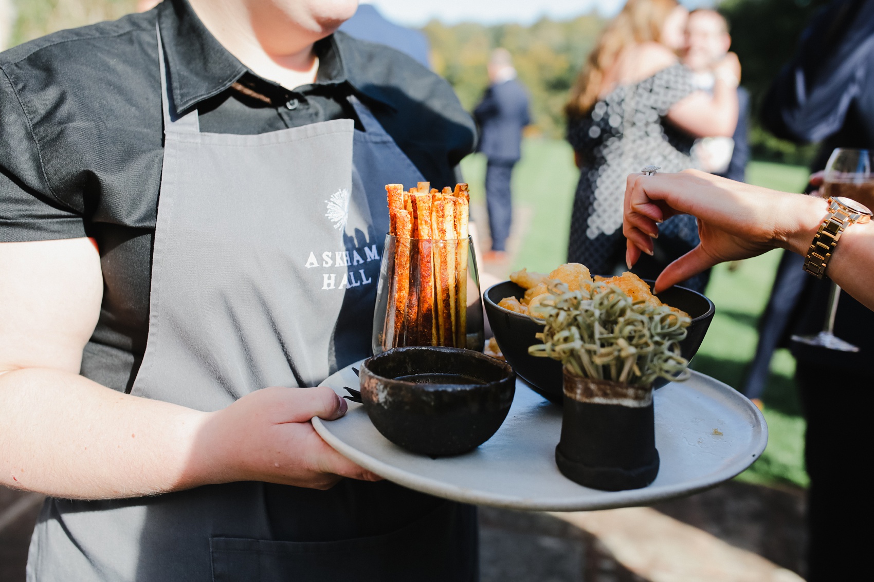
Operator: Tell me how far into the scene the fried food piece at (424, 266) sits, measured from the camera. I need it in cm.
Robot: 63.7 cm
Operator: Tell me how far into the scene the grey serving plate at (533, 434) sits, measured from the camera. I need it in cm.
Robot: 58.8 cm
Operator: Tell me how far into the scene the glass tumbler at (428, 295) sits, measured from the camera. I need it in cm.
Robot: 64.4 cm
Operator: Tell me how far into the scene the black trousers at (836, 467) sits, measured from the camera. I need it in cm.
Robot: 99.4 cm
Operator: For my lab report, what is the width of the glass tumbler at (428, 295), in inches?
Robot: 3.3 in
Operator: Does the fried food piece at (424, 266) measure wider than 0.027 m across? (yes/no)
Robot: no
